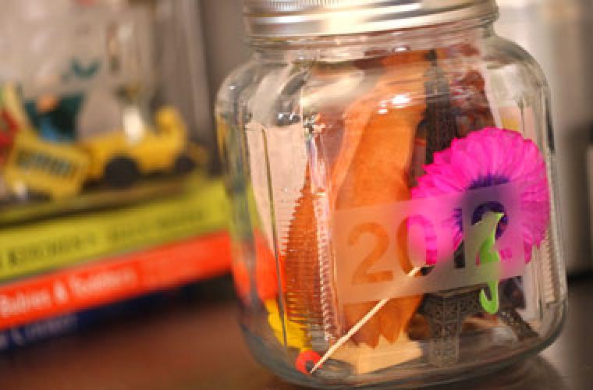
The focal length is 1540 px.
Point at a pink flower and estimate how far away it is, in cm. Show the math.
Location: (489, 171)
Endpoints: (434, 157), (548, 200)
Size in the image = √((548 - 434)² + (200 - 157)²) = 122 px
Real size ≈ 4.9 cm
Distance = focal length × real size / size in the image = 1540 × 4.9 / 122 = 61.9 cm
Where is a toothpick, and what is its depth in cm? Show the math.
Location: (356, 327)
Endpoints: (310, 372), (420, 267)
Size in the image = √((420 - 310)² + (372 - 267)²) = 152 px
Real size ≈ 6.3 cm
Distance = focal length × real size / size in the image = 1540 × 6.3 / 152 = 63.8 cm
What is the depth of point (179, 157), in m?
0.881
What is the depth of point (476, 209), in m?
0.623
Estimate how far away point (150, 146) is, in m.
0.880
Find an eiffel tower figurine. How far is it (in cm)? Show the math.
Location: (438, 110)
Endpoints: (431, 161), (434, 50)
Size in the image = √((434 - 431)² + (161 - 50)²) = 111 px
Real size ≈ 4.6 cm
Distance = focal length × real size / size in the image = 1540 × 4.6 / 111 = 63.8 cm
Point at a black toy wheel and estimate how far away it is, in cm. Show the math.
Location: (121, 172)
Endpoints: (104, 176), (138, 169)
Size in the image = √((138 - 104)² + (176 - 169)²) = 35 px
Real size ≈ 1.9 cm
Distance = focal length × real size / size in the image = 1540 × 1.9 / 35 = 83.6 cm
